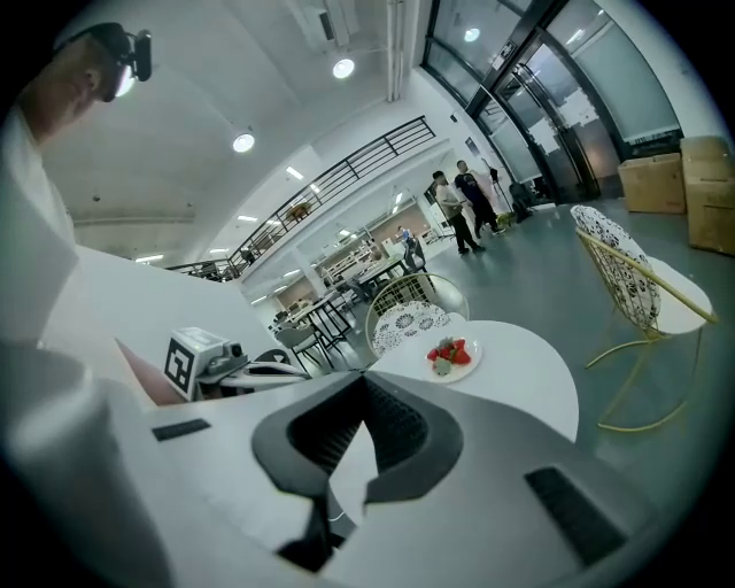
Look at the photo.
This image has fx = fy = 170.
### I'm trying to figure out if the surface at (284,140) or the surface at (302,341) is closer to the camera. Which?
the surface at (302,341)

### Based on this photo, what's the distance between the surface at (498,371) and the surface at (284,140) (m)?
5.61 meters

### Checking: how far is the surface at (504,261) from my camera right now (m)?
2.12 meters

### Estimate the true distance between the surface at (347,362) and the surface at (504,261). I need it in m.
2.63 meters

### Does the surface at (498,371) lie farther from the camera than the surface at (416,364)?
no

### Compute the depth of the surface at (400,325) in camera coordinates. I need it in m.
0.95 meters

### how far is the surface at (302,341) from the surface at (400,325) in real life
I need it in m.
1.63 meters

